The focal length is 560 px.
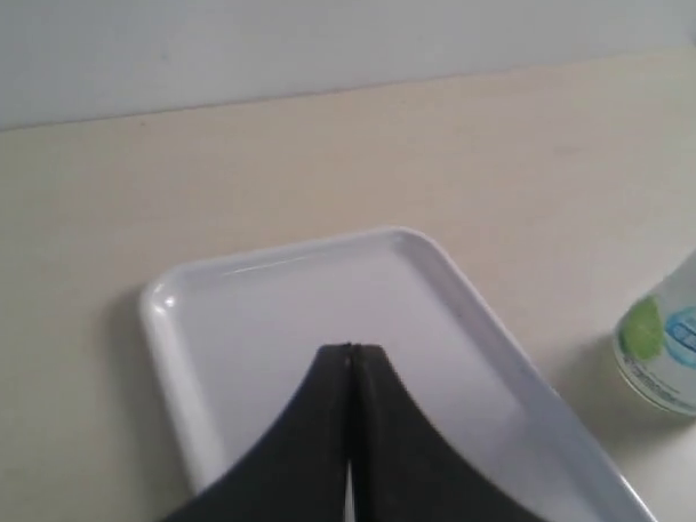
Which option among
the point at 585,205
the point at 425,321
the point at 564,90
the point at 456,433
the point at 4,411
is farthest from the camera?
the point at 564,90

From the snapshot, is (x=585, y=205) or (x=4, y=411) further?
(x=585, y=205)

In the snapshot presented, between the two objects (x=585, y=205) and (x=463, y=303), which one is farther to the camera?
(x=585, y=205)

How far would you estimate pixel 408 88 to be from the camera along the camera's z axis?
1.844ft

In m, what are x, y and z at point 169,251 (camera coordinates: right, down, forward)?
(-0.108, -0.006, 0.341)

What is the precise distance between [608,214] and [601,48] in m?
0.344

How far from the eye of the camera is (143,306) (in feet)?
0.983

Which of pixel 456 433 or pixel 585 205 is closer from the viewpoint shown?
pixel 456 433

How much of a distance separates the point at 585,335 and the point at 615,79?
17.68 inches

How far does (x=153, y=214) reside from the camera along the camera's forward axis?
360mm

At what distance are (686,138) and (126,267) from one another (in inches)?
22.60

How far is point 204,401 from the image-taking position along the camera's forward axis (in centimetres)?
27.7

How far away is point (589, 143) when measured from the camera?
55.4cm

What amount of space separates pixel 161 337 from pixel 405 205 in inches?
8.25

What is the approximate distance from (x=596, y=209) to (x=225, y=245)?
1.016 ft

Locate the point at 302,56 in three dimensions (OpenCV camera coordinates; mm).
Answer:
(-39, -175, 476)

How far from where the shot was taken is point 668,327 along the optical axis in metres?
0.311

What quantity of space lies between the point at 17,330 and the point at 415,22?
0.412 meters

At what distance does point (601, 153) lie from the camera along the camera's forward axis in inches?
21.41

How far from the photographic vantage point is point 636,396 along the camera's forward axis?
338mm

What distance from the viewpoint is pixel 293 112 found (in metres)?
0.485

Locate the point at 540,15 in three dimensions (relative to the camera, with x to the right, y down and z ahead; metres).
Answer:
(0.207, -0.265, 0.600)

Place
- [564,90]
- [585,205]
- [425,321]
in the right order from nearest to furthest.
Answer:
[425,321]
[585,205]
[564,90]
